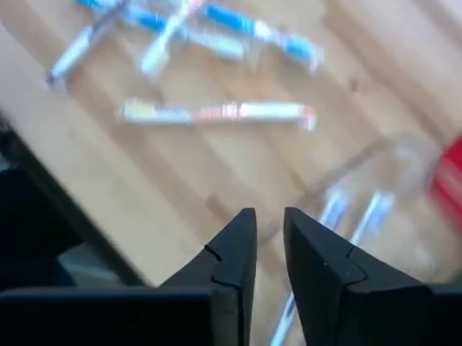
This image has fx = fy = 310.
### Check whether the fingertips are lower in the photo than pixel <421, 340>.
no

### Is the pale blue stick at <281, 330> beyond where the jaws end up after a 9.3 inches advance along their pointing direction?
no

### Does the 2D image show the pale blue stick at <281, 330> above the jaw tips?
no

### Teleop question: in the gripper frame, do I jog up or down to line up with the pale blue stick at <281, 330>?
down

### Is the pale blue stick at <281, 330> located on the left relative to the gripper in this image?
no

